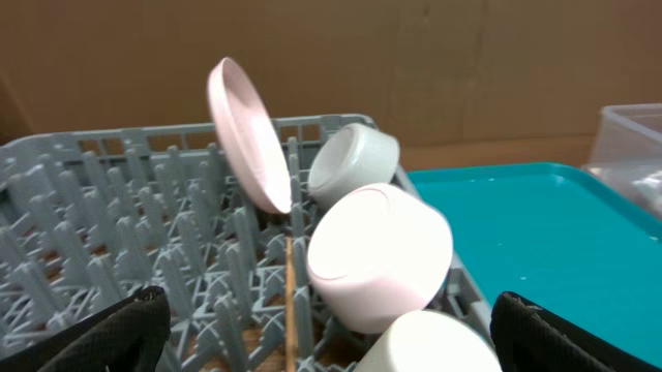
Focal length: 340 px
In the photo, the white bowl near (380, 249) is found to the right of the gripper.
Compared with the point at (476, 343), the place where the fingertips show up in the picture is higher.
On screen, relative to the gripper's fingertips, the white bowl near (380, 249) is higher.
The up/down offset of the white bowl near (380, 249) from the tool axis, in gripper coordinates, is 6 cm down.
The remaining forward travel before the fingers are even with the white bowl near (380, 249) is 11 cm.
